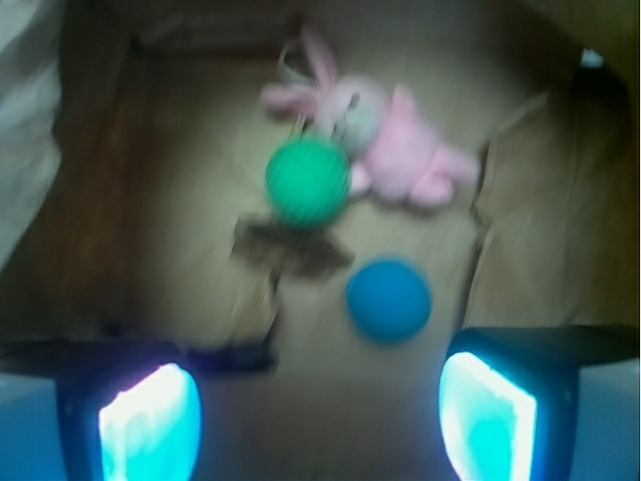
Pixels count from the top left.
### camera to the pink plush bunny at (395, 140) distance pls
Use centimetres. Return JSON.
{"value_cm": 14.5}

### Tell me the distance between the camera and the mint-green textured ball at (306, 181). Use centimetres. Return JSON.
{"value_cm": 13.5}

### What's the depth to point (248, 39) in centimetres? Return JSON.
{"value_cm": 16.7}

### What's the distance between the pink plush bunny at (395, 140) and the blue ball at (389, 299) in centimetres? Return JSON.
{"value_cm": 7.0}

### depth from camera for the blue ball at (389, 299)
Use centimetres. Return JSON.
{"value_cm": 14.7}

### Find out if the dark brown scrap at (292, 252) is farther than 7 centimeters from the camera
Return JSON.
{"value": true}

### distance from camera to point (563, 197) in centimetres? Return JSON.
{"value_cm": 16.6}

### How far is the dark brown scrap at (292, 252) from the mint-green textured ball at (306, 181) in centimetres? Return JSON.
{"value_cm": 3.4}

